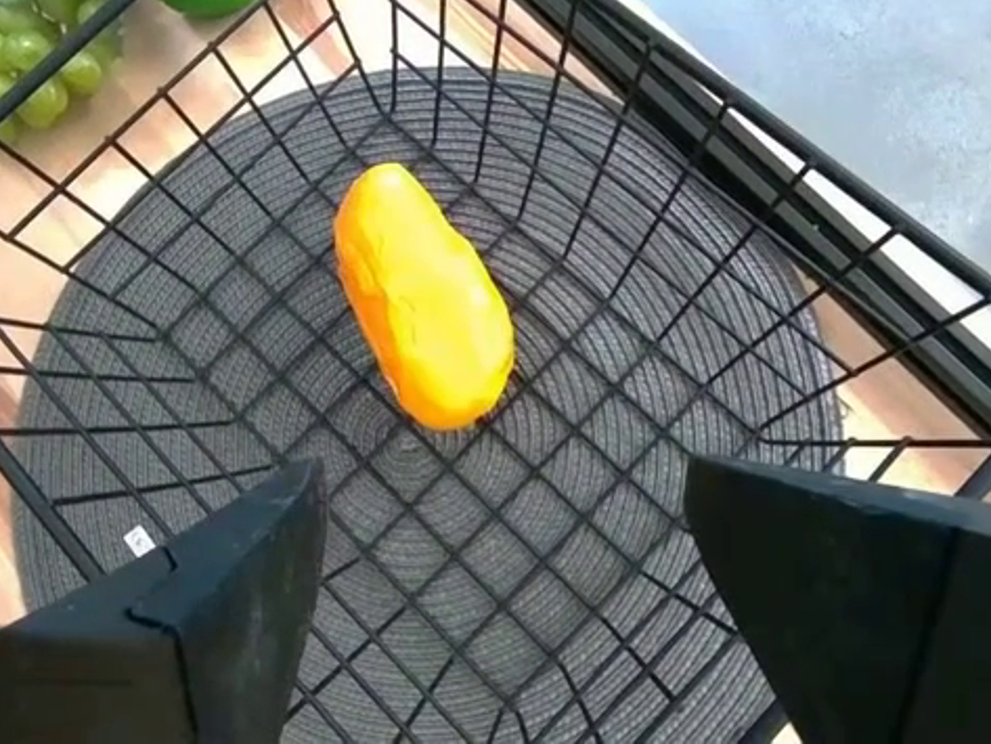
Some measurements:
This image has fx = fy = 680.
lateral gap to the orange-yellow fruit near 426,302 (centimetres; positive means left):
1.9
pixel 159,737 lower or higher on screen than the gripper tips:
lower
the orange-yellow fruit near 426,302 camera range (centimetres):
26.1
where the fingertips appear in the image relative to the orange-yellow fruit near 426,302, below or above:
below
